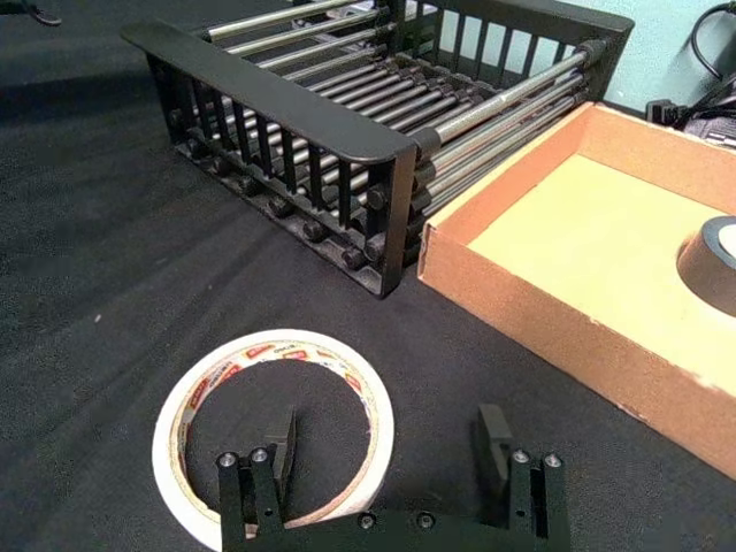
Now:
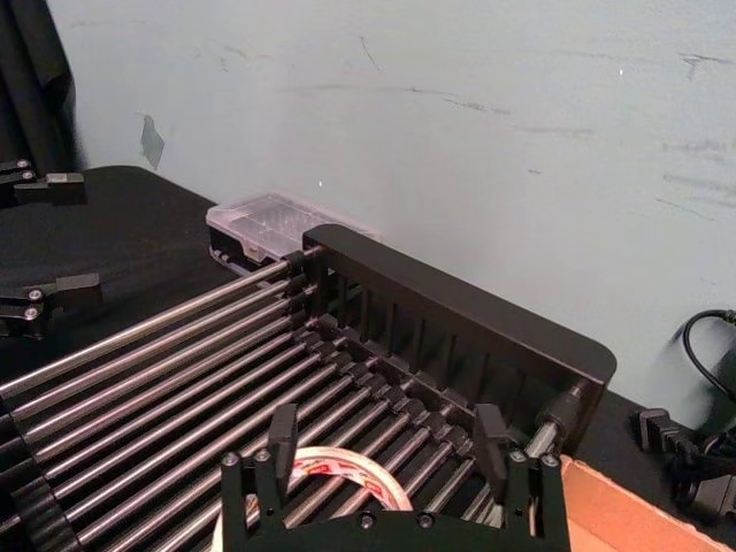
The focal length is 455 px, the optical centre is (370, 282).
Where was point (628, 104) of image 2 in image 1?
out of view
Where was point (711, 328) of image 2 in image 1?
[715, 28]
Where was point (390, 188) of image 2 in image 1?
out of view
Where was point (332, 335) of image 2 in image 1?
[408, 64]
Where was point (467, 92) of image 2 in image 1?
out of view
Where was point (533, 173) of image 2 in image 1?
out of view
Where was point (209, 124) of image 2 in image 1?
out of view
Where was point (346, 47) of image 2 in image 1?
out of view
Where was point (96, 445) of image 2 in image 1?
hidden
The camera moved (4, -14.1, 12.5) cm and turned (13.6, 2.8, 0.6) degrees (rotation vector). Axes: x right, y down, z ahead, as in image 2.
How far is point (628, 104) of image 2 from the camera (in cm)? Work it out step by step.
Same point in image 1: out of view, so can't triangulate
Estimated depth ≈ 25.7 cm
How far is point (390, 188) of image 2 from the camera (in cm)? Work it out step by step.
Same point in image 1: out of view, so can't triangulate
Estimated depth ≈ 39.9 cm
